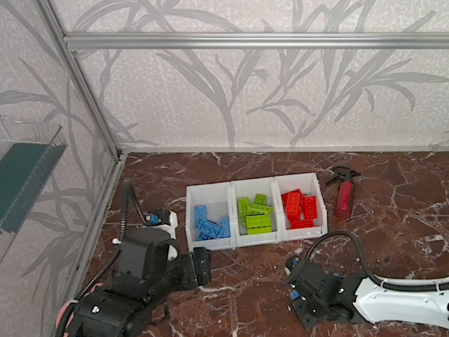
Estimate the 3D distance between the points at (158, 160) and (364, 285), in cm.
82.6
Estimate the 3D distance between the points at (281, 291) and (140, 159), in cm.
63.8
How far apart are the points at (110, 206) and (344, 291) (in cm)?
75.8
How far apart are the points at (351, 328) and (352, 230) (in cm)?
26.8
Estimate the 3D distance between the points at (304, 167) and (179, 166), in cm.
39.6
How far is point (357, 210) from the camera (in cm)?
108.5
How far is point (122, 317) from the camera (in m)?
0.475
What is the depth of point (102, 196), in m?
1.180
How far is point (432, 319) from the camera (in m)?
0.527
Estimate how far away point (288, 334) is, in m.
0.863
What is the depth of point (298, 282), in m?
0.709
